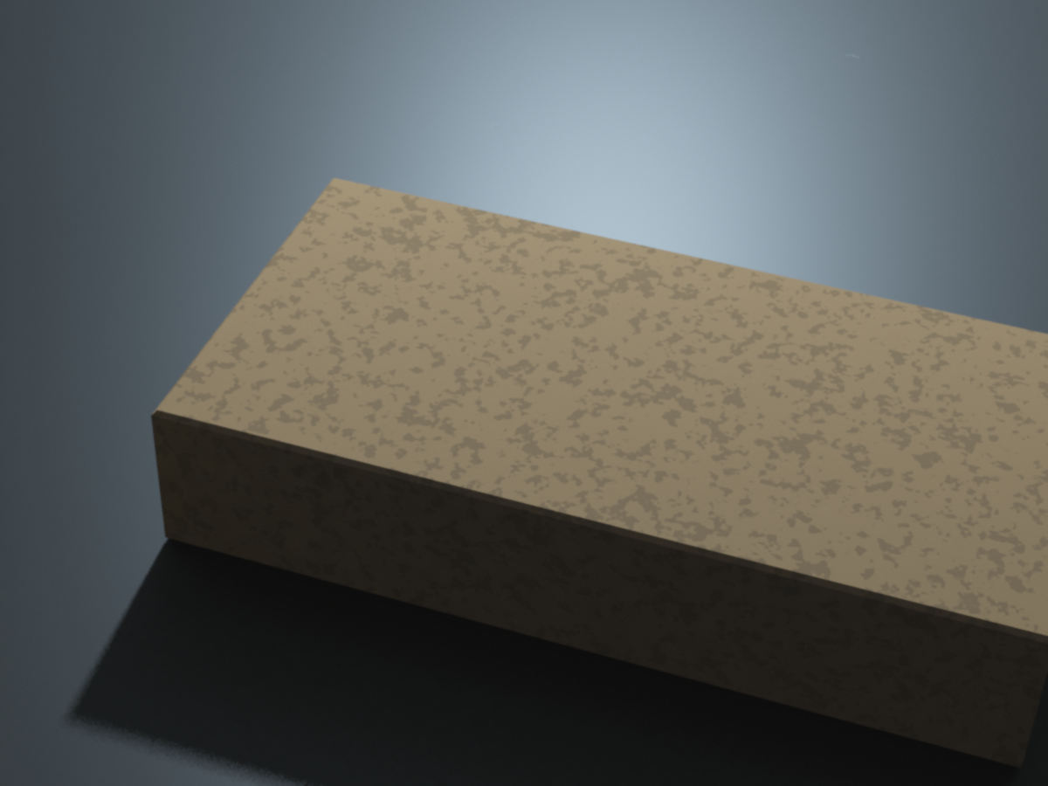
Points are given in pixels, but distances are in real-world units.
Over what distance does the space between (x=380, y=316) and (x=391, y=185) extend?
8.9 cm

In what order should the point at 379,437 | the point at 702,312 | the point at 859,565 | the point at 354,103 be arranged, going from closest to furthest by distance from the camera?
1. the point at 859,565
2. the point at 379,437
3. the point at 702,312
4. the point at 354,103

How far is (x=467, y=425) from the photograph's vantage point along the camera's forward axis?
1.104 feet

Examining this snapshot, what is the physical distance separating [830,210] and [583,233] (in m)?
0.081

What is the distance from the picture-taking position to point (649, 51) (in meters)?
0.489

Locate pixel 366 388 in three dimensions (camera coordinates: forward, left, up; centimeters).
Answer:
(34.3, 2.6, 0.1)

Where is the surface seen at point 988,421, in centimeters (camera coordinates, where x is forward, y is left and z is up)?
(34.1, -7.7, -0.5)

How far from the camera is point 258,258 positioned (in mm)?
420

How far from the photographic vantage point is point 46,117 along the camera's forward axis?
460 millimetres

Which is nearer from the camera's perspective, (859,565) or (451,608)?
(859,565)

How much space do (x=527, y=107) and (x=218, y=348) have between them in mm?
141

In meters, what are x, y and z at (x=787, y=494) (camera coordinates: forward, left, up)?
(0.325, -0.042, -0.016)

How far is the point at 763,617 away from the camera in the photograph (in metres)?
0.319

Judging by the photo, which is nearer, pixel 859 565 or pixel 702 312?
pixel 859 565

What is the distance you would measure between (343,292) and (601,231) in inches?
3.30

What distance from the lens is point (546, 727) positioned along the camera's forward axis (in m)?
0.325

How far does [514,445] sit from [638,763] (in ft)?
0.178

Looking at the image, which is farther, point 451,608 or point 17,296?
point 17,296

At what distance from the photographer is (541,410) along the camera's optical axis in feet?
1.115

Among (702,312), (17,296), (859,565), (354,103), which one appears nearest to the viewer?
(859,565)

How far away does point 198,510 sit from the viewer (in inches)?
13.70

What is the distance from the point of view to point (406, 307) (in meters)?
0.361

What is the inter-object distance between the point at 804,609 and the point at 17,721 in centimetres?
12.4
